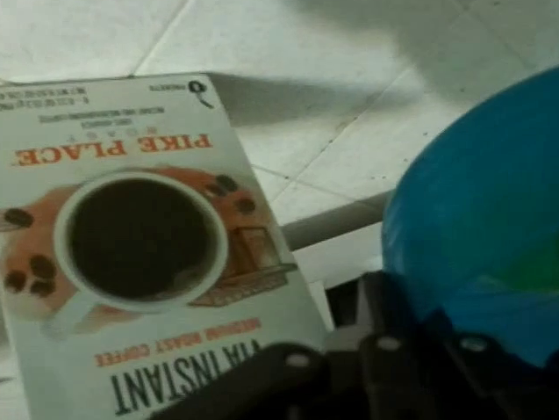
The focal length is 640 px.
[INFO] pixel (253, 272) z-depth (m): 0.190
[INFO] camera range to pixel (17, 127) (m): 0.202
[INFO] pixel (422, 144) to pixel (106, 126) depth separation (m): 0.132
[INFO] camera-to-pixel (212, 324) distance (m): 0.177
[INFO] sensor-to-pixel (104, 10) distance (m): 0.207
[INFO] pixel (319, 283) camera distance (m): 0.329
